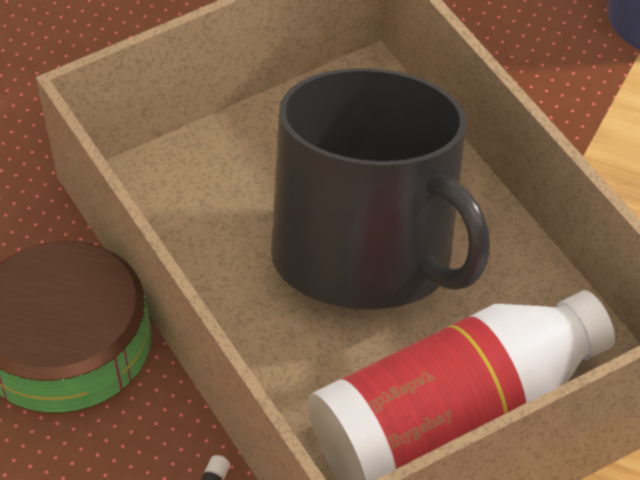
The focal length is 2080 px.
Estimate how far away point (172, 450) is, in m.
0.979
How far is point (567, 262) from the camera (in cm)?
103.7
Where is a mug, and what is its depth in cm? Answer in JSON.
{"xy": [372, 207], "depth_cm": 95.9}
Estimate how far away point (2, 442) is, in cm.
98.6
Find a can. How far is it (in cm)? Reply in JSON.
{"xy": [69, 326], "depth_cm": 98.5}
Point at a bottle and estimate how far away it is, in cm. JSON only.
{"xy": [453, 383], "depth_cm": 92.7}
